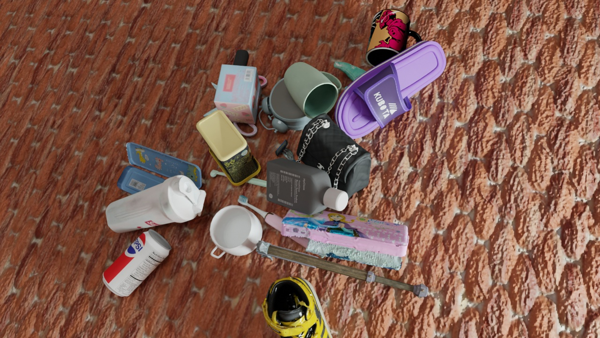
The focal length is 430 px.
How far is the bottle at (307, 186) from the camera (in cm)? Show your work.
Endpoints: (266, 176), (347, 203)
Physical size ≈ 16.2 cm
Size in the image = √((347 - 266)² + (203 - 176)²) = 85 px
Distance from the camera = focal length × physical size / size in the image = 430 × 16.2 / 85 = 82.0 cm
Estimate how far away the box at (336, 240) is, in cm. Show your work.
Endpoints: (282, 226), (407, 248)
Physical size ≈ 23.9 cm
Size in the image = √((407 - 282)² + (248 - 226)²) = 127 px
Distance from the camera = focal length × physical size / size in the image = 430 × 23.9 / 127 = 80.9 cm
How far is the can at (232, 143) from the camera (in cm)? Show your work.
Endpoints: (205, 115), (249, 179)
Physical size ≈ 16.3 cm
Size in the image = √((249 - 205)² + (179 - 115)²) = 78 px
Distance from the camera = focal length × physical size / size in the image = 430 × 16.3 / 78 = 89.9 cm
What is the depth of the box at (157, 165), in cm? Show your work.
Endpoints: (127, 158), (201, 185)
Physical size ≈ 17.7 cm
Size in the image = √((201 - 127)² + (185 - 158)²) = 79 px
Distance from the camera = focal length × physical size / size in the image = 430 × 17.7 / 79 = 96.3 cm
